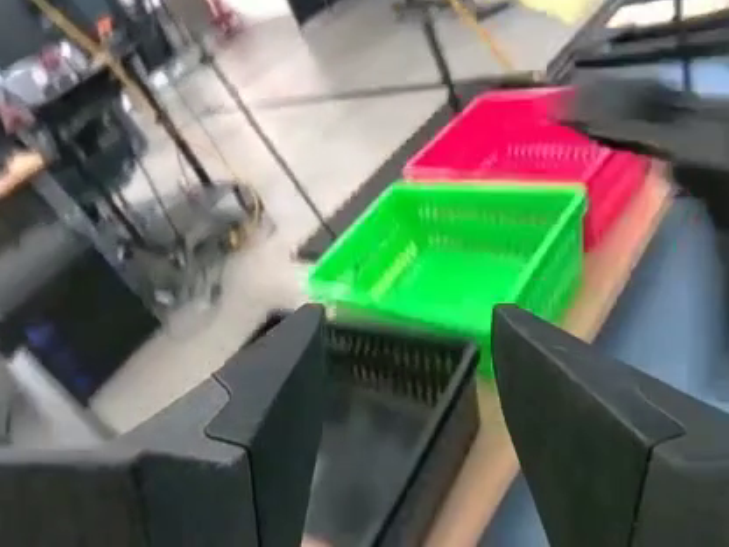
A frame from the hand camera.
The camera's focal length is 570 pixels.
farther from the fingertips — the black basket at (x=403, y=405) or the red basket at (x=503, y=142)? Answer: The red basket
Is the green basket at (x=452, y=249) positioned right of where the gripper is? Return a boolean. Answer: True
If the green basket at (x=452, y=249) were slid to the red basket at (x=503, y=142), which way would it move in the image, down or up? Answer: Up
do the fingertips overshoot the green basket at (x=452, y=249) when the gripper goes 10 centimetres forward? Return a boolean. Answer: False
